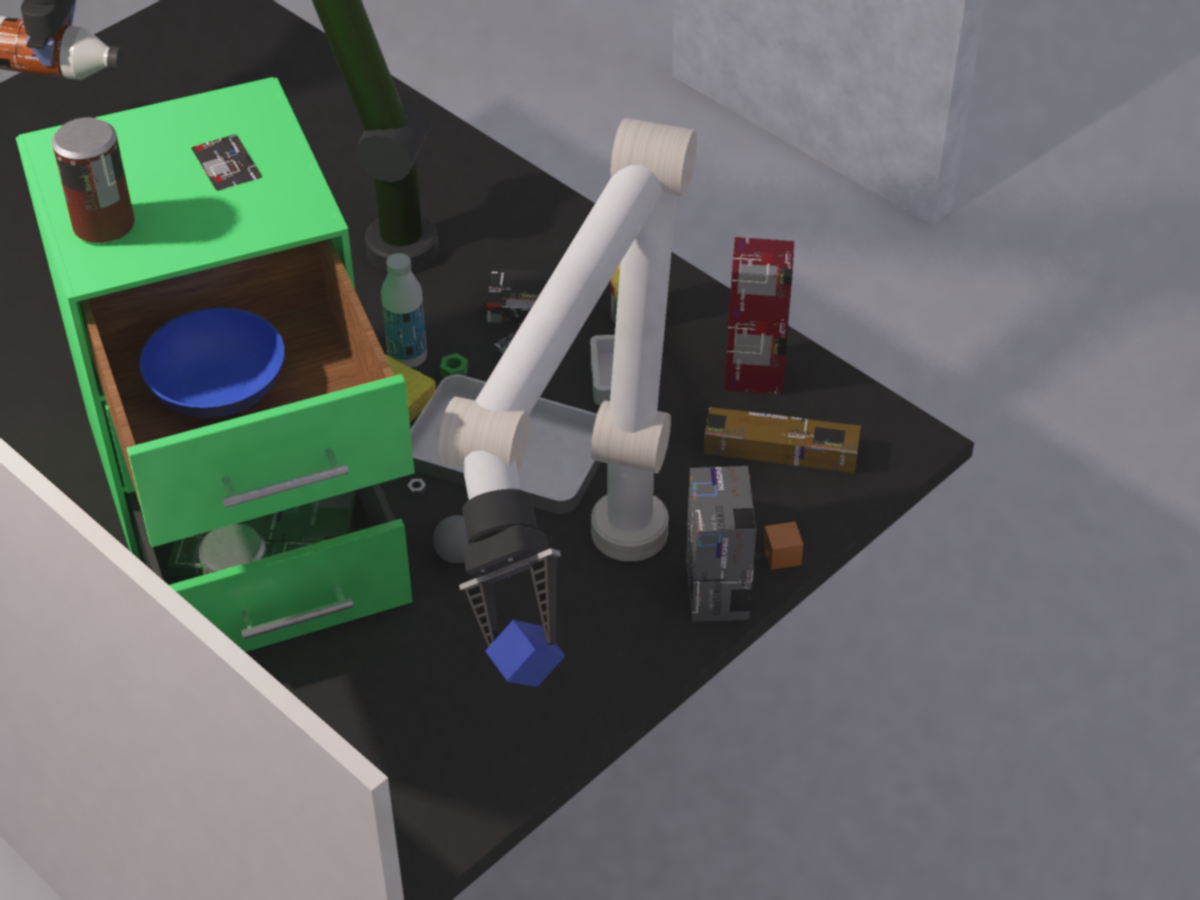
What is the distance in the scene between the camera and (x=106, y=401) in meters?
2.291

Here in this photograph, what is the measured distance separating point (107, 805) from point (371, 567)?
1.935ft

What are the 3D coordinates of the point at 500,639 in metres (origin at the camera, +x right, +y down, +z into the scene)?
(-0.097, 0.186, 2.037)

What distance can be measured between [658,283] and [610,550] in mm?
376

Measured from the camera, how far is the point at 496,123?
452.4 centimetres

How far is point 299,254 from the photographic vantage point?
2285 millimetres

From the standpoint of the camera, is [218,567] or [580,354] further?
[580,354]

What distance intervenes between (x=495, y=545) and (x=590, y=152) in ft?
8.218

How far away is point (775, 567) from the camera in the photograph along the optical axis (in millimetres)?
2468

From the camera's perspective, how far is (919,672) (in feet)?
11.474

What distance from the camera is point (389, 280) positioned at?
2615 millimetres

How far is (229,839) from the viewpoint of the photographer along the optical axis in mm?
2350

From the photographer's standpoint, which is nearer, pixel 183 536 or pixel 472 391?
pixel 183 536

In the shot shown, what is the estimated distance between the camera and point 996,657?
11.545 feet

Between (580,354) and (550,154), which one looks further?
(550,154)

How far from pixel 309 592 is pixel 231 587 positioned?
96 mm

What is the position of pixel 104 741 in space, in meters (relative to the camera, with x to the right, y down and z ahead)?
(-0.599, 0.352, 2.514)
